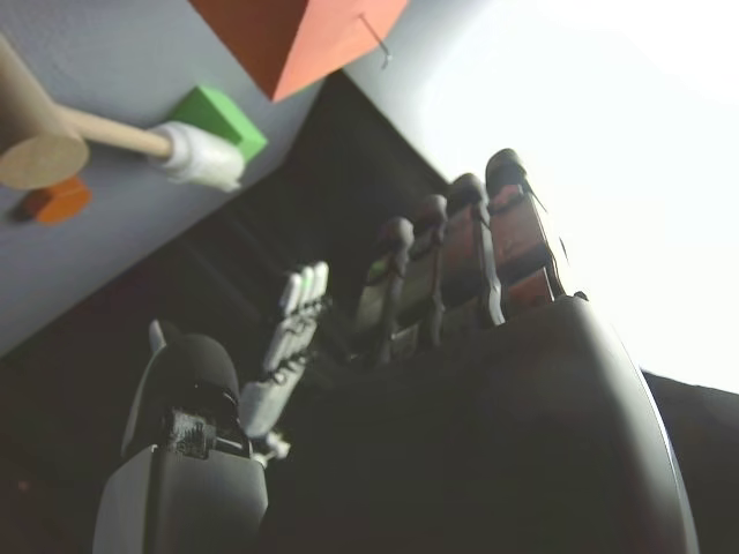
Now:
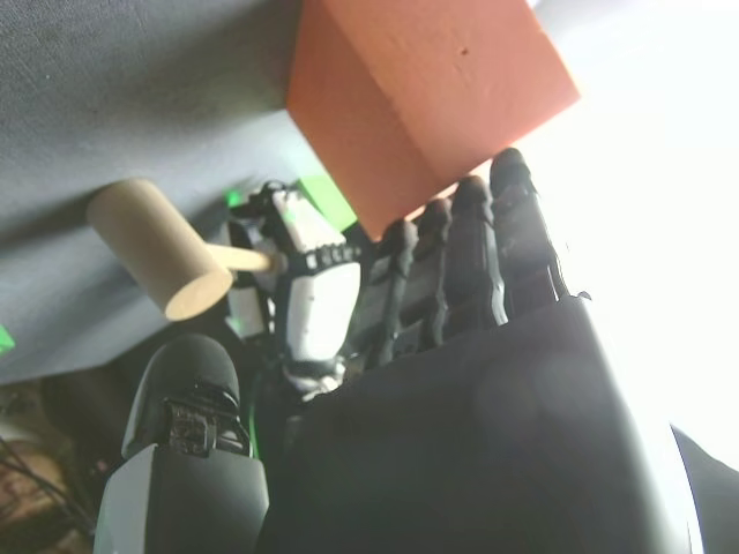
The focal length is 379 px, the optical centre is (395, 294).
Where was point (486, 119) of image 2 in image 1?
out of view
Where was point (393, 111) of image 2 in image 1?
out of view
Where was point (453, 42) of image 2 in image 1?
out of view
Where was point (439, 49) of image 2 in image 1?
out of view
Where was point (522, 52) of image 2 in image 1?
out of view
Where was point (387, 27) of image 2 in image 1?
out of view
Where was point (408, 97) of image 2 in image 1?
out of view
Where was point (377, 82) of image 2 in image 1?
out of view
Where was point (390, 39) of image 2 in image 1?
out of view
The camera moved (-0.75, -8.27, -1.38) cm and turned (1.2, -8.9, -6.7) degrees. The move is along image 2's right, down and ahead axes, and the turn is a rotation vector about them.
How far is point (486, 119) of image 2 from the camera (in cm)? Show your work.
In image 1: out of view, so can't triangulate
Depth by eye ≈ 17.1 cm
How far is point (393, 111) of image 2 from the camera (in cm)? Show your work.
In image 1: out of view, so can't triangulate
Depth by eye ≈ 16.0 cm
